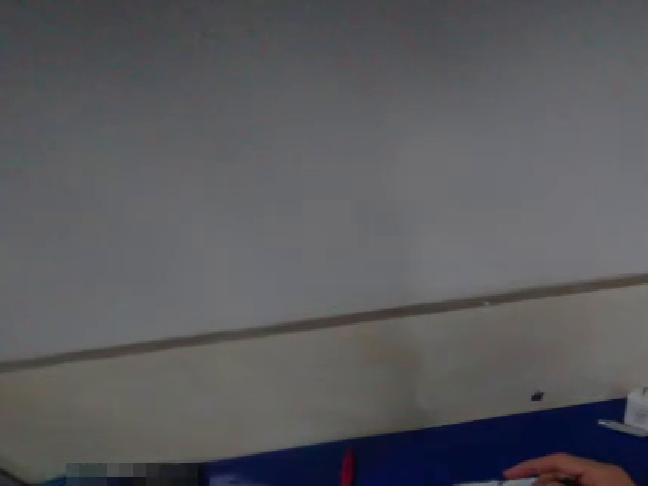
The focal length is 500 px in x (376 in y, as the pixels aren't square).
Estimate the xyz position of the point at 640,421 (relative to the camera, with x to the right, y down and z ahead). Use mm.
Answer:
(294, 212, 384)

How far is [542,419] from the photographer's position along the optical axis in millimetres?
464

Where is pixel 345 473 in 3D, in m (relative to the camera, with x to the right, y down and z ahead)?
(0.007, 0.290, 0.450)

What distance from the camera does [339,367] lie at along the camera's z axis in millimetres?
474

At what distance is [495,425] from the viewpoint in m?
0.477

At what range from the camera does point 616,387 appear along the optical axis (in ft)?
1.478

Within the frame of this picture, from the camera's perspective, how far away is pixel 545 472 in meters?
0.309

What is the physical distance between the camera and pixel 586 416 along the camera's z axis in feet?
1.481

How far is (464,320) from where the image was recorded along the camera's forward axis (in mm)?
437

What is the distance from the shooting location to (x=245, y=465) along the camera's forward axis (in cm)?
51.3

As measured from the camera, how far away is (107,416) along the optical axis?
1.806 ft
